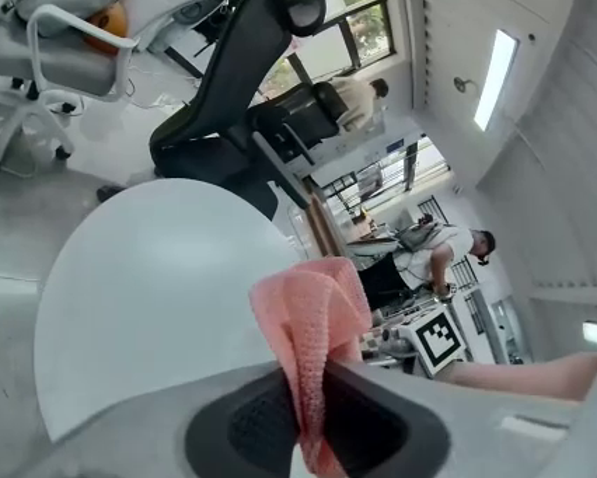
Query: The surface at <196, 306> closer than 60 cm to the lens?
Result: yep
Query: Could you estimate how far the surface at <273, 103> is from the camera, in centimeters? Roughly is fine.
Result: The range from the camera to the surface at <273, 103> is 142 cm.
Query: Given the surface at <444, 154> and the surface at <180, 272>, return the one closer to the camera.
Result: Comparing how far the surface at <444, 154> and the surface at <180, 272> are from the camera, the nearer is the surface at <180, 272>.
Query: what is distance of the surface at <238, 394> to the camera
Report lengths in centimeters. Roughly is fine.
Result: In camera coordinates, the surface at <238, 394> has a depth of 7 cm.
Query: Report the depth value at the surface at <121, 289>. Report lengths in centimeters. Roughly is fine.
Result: From the viewpoint of this photo, the surface at <121, 289> is 16 cm away.
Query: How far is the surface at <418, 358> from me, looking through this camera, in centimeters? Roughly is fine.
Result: By my estimate, the surface at <418, 358> is 20 cm from the camera.
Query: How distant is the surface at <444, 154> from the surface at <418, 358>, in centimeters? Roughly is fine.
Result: The estimated distance from the surface at <444, 154> to the surface at <418, 358> is 420 cm.
